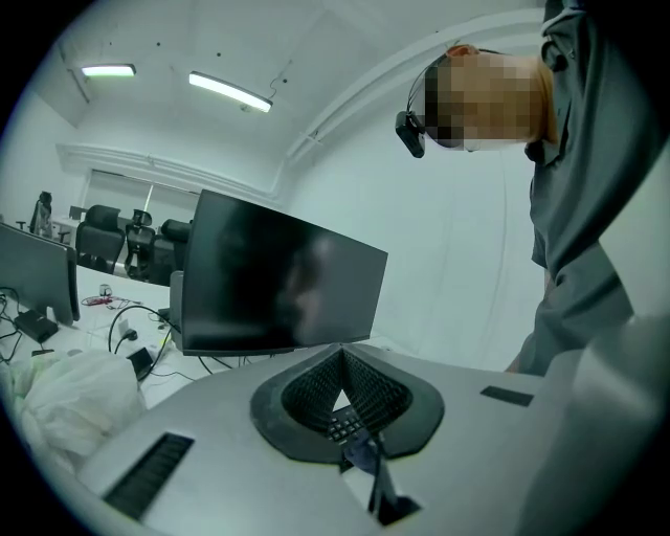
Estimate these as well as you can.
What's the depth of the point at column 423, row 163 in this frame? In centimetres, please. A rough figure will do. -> About 93 cm.
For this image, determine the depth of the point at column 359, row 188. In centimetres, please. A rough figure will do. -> I'd say 144 cm.
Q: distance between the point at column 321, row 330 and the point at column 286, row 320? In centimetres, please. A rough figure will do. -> Around 13 cm.
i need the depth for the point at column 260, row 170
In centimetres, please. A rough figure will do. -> 247 cm from the camera.
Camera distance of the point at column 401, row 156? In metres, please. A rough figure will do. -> Approximately 1.09 m.
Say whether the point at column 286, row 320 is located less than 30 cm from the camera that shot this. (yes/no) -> no
